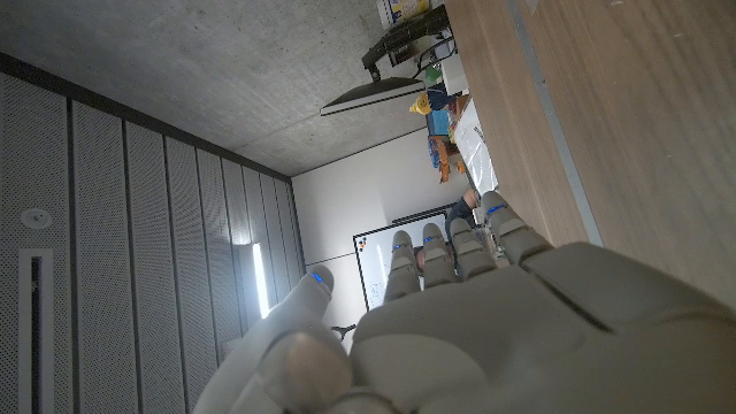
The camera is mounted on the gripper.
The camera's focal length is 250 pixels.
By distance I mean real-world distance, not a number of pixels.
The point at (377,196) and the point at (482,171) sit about 71.2 inches from each other.
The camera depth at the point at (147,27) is 39.7 inches.
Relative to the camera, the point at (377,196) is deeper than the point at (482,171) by 70.6 inches.
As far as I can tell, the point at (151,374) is 46.8 inches from the camera.
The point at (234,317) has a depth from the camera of 66.0 inches.
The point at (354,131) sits 86.1 inches from the camera.
